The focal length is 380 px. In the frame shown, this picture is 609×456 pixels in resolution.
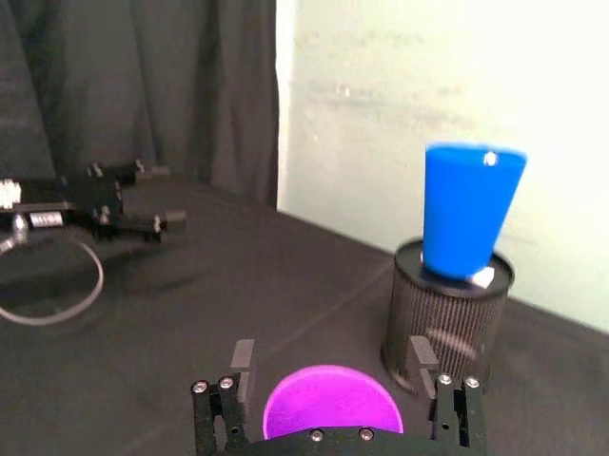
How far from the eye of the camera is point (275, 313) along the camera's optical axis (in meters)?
0.380

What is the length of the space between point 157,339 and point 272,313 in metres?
0.110

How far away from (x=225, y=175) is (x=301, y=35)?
378 mm

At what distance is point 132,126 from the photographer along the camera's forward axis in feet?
2.539

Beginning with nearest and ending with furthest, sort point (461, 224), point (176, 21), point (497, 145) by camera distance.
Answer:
point (461, 224), point (497, 145), point (176, 21)

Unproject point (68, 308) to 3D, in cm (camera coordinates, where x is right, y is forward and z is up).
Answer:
(-23.4, 36.9, -8.0)

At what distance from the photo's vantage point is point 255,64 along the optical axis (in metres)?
0.869

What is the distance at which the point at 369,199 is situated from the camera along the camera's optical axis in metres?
0.872

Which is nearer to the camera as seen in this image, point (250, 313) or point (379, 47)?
point (250, 313)

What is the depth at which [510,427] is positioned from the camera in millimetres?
258

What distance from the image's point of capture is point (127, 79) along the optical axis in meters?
0.735

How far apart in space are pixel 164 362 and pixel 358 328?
17.7 centimetres

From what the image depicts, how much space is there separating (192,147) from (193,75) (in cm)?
15.9

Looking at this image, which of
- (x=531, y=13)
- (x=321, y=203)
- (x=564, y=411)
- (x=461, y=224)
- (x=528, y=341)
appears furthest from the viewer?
(x=321, y=203)

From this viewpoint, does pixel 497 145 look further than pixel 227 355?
Yes

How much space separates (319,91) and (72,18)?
49.9 cm

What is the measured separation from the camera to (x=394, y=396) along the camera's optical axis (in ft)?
0.930

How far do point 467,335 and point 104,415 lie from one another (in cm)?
25.7

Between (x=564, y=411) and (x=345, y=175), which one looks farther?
(x=345, y=175)

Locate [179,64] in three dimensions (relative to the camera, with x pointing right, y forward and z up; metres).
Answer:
(-0.262, 0.784, 0.347)

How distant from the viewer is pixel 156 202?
2.187 ft

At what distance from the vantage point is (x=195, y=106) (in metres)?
0.843

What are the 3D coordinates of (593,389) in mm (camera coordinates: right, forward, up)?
(229, 294, -127)
